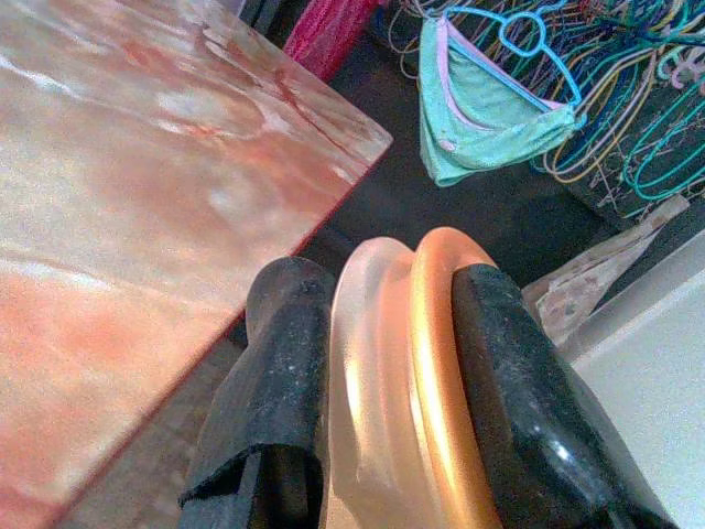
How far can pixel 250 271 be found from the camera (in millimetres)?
226

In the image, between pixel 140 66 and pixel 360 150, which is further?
pixel 360 150

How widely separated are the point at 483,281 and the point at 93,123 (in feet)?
0.811

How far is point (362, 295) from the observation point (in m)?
0.086

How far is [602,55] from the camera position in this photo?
0.613 m

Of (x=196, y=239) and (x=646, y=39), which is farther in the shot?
(x=646, y=39)

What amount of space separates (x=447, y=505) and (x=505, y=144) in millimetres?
613

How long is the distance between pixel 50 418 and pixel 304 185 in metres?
0.231

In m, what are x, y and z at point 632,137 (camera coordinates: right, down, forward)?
(0.414, -0.196, 0.667)

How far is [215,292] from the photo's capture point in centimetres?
20.2

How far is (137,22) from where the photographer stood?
396 mm

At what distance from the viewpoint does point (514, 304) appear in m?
0.079

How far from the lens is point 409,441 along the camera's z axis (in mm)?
67

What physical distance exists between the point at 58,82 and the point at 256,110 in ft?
0.523

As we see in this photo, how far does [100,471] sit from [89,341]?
0.046 meters

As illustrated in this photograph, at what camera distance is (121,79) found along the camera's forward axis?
300 millimetres

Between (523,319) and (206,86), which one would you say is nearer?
(523,319)

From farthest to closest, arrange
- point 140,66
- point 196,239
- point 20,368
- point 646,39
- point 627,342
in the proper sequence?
point 627,342 → point 646,39 → point 140,66 → point 196,239 → point 20,368

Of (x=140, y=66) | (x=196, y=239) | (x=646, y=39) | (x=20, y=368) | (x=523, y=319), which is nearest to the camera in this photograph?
(x=523, y=319)

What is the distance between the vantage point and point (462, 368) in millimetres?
73

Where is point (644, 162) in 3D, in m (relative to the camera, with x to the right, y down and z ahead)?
(0.444, -0.162, 0.685)

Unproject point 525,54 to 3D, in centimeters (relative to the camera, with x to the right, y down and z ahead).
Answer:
(22.7, -28.6, 59.6)

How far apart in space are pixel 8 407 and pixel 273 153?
25.3 centimetres
